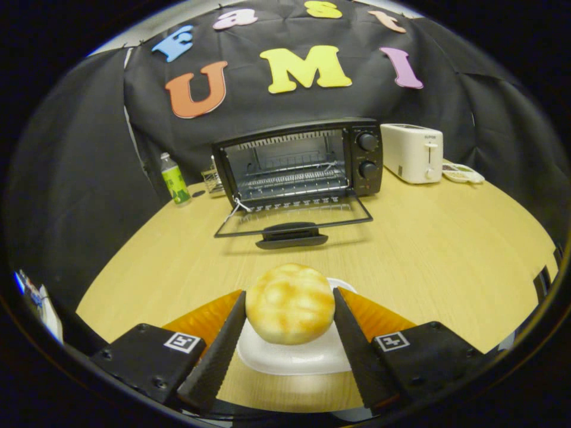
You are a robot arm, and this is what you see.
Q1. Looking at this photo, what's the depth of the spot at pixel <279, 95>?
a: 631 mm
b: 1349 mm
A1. a

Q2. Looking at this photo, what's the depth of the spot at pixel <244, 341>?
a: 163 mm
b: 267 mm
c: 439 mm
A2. a

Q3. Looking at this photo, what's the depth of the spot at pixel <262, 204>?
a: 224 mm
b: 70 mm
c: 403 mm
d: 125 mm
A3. c

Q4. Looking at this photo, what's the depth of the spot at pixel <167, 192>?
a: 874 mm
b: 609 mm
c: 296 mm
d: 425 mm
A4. a

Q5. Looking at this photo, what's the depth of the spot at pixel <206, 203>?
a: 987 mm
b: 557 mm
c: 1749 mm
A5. b

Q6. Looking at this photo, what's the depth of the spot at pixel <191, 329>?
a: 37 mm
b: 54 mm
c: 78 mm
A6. c

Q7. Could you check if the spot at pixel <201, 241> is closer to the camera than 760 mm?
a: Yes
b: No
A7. a

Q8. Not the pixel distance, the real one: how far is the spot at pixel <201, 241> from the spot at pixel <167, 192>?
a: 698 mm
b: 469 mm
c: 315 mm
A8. a

